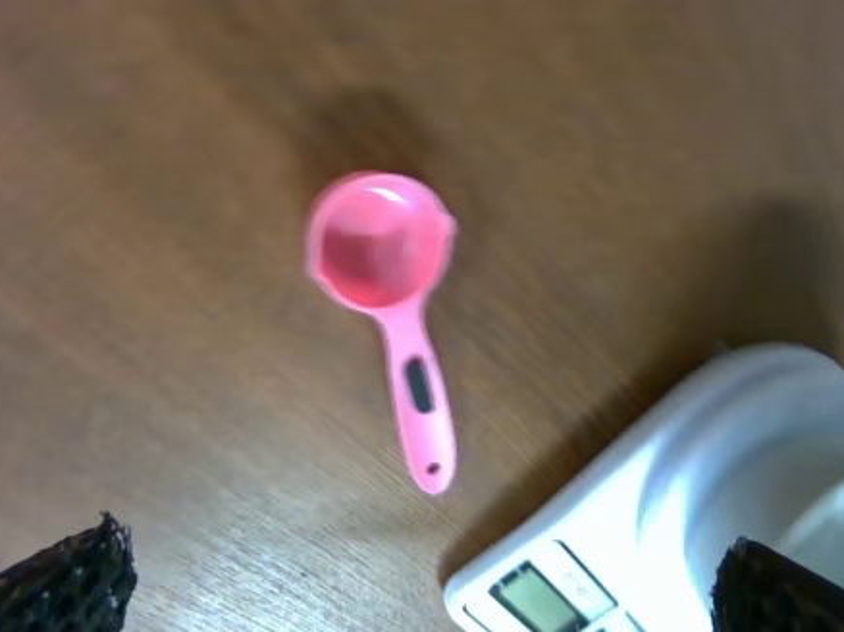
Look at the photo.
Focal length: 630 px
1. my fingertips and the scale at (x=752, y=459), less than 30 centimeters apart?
Yes.
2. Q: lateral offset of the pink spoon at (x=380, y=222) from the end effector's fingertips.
Probably 1.8 centimeters to the left.
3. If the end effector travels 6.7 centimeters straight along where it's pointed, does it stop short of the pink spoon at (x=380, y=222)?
Yes.
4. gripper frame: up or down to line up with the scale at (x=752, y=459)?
Shift down.
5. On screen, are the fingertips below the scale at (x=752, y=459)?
Yes.
